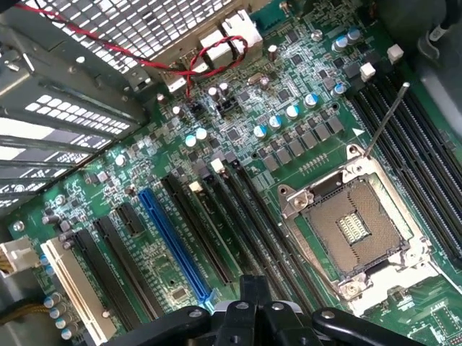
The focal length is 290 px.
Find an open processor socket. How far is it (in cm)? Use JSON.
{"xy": [354, 226], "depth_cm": 20.0}
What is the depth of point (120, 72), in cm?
17.4
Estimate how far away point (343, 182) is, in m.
0.200
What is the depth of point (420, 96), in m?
0.195
